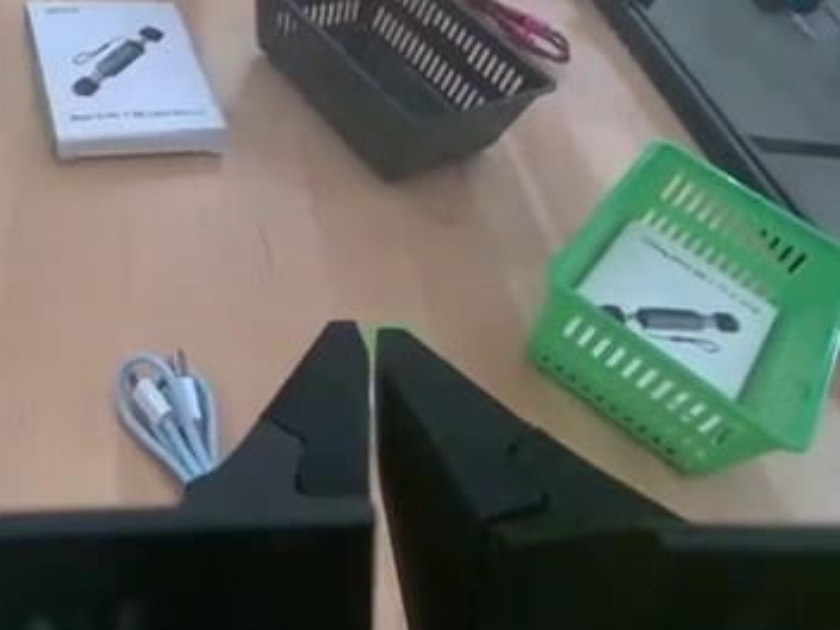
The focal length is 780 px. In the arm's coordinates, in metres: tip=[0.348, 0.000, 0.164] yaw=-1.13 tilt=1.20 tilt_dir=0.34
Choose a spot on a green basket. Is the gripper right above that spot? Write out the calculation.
Green basket: at (702, 425)
Going straight down, the gripper lands: below the image
Error right in the image ~ 0.189 m
Error up in the image ~ 0.117 m
Image right, in the arm's axes = (cos(yaw), sin(yaw)) = (cos(-1.13), sin(-1.13)) = (0.427, -0.904)
Image up, in the arm's axes = (-sin(yaw), cos(yaw)) = (0.904, 0.427)
Move = error right * image right + error up * image up = 0.189 * (0.427, -0.904) + 0.117 * (0.904, 0.427) = (0.186, -0.121) m
Target = tip + move = (0.348, 0.000) + (0.186, -0.121) = (0.534, -0.121) m
Distance to move = sqrt(0.186**2 + (-0.121)**2) = 0.222 m
Lined up (within 0.02 m)? 0.222 >= 0.02, so no
